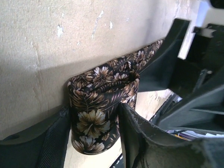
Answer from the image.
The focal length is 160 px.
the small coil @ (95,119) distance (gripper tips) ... 1.6 cm
